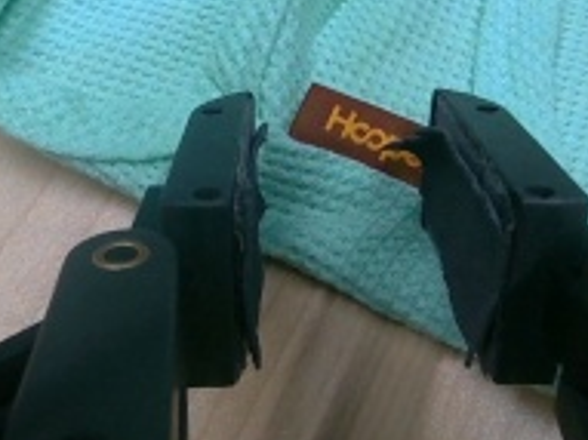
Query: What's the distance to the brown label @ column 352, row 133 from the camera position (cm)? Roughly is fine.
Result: 10 centimetres
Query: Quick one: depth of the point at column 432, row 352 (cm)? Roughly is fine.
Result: 10 centimetres
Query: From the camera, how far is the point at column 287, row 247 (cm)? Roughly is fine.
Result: 10 centimetres
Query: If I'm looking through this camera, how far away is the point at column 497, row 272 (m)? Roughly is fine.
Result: 0.07 metres
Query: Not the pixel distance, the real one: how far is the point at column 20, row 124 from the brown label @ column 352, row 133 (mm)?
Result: 55 millimetres
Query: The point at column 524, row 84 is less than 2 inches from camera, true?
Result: no
